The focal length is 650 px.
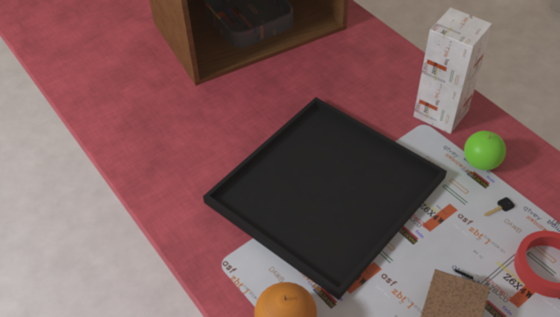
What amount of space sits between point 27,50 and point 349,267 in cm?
78.2

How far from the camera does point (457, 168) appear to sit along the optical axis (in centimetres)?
106.7

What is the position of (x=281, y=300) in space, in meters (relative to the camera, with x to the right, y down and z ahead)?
(0.002, 0.182, 0.836)

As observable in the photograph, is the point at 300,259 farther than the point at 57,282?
No

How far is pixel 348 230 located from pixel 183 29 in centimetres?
44.9

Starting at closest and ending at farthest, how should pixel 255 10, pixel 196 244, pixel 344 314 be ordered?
pixel 344 314 < pixel 196 244 < pixel 255 10

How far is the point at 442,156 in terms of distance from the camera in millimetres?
1084

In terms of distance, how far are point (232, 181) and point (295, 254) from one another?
0.17m

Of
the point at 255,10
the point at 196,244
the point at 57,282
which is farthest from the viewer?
the point at 57,282

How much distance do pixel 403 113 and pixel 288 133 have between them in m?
0.21

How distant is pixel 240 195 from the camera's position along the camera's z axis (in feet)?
3.41

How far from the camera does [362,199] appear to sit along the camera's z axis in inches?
40.46

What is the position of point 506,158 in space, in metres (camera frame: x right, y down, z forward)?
(0.374, 0.001, 1.079)

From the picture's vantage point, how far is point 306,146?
110.1cm

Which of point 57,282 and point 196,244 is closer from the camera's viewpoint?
point 196,244

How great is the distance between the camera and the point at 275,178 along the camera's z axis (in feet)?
3.47

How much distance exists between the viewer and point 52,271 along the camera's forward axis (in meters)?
1.81

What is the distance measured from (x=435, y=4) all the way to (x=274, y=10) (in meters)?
1.39

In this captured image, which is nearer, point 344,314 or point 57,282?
point 344,314

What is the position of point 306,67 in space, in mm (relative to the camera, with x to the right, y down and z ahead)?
(51, -172, 1235)

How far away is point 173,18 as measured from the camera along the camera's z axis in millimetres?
1163

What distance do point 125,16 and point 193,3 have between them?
0.475 feet

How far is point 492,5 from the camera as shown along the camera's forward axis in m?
2.52
